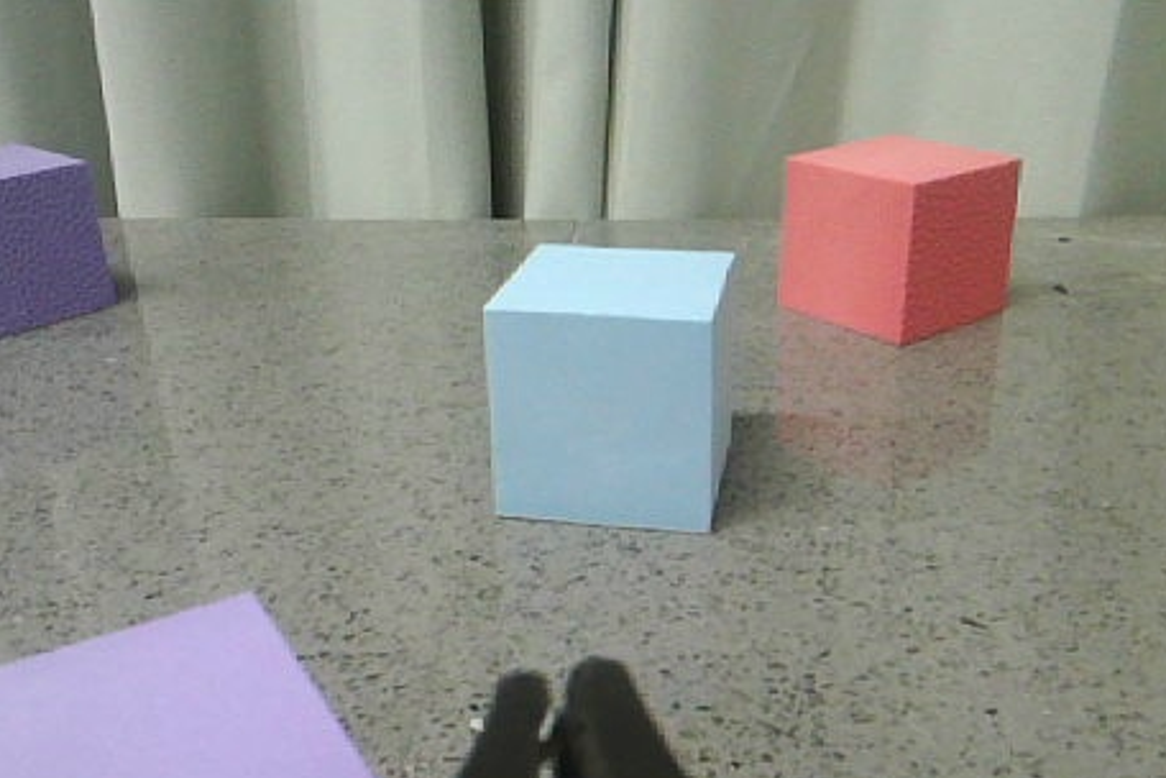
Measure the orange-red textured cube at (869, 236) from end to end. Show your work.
Physical size ≈ 8.2 cm
Endpoints: (784, 228), (1008, 251)
Apparent size = sqrt((1008 - 784)^2 + (251 - 228)^2) = 225 px
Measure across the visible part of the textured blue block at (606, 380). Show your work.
Physical size ≈ 7.9 cm
Endpoints: (599, 523), (613, 250)
Apparent size = sqrt((613 - 599)^2 + (523 - 250)^2) = 273 px
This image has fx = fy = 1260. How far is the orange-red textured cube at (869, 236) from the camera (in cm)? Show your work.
Distance from the camera = focal length * physical size / apparent size = 1260 * 8.2 / 225 = 45.9 cm
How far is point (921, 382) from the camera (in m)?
0.42
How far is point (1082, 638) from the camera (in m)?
0.28
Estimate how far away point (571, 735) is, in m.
0.10
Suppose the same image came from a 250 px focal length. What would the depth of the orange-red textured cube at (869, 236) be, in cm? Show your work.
Distance from the camera = focal length * physical size / apparent size = 250 * 8.2 / 225 = 9.1 cm
